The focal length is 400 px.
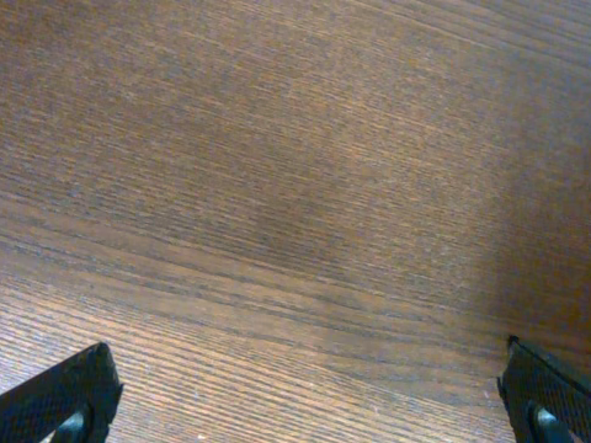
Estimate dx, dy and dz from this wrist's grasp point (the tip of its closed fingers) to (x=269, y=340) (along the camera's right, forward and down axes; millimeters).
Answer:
(-14, 66, 14)

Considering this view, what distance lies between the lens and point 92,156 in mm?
176

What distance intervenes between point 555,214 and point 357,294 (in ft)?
0.33

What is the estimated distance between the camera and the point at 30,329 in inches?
6.29

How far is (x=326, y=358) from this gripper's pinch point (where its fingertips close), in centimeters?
6.9

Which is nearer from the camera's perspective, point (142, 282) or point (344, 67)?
point (142, 282)

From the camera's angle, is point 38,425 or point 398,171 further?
point 398,171

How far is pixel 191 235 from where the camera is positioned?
170mm

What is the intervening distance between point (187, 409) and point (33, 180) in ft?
0.38

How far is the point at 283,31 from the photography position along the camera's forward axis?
194mm

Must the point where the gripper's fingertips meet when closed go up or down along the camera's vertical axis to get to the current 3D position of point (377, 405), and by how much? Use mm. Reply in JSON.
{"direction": "down", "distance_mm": 39}

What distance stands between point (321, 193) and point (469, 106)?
8.5 centimetres

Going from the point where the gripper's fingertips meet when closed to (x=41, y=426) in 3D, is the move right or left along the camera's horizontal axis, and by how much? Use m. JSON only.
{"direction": "left", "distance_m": 0.048}

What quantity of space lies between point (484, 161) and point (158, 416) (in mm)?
176

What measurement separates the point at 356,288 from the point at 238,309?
0.163ft

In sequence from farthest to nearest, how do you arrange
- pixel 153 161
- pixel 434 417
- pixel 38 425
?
pixel 153 161
pixel 434 417
pixel 38 425

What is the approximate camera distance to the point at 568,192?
0.18 meters

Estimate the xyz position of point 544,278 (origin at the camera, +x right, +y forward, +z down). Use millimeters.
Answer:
(110, 171, 25)

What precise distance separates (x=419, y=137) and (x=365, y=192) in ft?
0.13

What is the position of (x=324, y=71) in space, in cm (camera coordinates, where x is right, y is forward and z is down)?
(1.4, 19.0, -7.1)

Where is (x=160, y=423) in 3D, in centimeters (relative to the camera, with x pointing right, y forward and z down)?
(-5.1, 15.3, 7.7)

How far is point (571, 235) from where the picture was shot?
0.18m

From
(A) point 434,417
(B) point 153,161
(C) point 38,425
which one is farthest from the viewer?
(B) point 153,161

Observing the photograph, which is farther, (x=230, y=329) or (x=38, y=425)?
(x=230, y=329)

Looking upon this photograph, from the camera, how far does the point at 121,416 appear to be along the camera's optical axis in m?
0.15

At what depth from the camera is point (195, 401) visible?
156 mm

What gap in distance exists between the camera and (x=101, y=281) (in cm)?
16.5
